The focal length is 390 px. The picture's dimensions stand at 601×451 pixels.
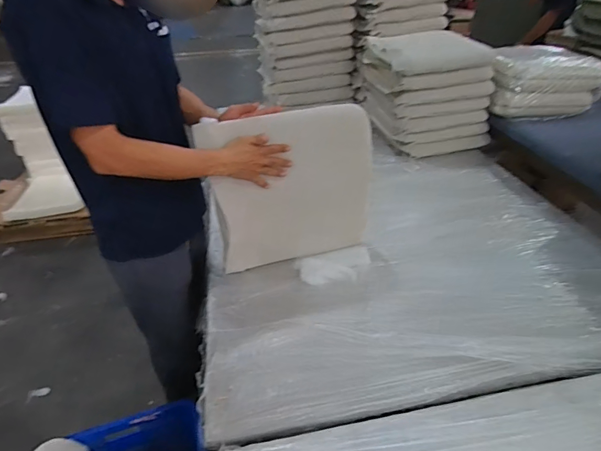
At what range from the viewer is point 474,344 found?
34.97 inches

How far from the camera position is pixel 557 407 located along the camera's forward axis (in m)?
0.754

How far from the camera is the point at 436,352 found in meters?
0.871

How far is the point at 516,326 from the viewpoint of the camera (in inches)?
36.89

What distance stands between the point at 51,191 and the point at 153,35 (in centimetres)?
205.0

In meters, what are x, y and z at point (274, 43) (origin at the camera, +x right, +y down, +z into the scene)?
(-0.119, -0.838, 1.815)

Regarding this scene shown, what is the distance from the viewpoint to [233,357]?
89.7cm

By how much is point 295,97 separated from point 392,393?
62.09 inches

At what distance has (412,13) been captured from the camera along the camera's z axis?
178.9 cm

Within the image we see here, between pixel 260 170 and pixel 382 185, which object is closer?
pixel 260 170

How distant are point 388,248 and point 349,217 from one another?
0.696 feet

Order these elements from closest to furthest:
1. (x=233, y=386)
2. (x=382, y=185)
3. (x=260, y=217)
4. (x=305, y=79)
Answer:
(x=233, y=386)
(x=260, y=217)
(x=382, y=185)
(x=305, y=79)

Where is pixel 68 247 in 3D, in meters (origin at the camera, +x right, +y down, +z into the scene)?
(-1.394, 0.134, 2.397)

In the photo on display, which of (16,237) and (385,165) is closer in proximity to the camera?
(385,165)

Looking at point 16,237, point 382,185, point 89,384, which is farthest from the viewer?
point 16,237

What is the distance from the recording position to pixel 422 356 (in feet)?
2.833

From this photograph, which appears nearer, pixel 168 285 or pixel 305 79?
pixel 168 285

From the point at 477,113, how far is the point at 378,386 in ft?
4.306

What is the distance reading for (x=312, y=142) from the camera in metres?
1.025

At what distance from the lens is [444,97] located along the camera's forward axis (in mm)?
1584

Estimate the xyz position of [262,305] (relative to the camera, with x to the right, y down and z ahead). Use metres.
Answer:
(-0.100, 0.211, 1.043)

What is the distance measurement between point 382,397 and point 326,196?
52.7 centimetres

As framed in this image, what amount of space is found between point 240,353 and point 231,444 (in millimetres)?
191
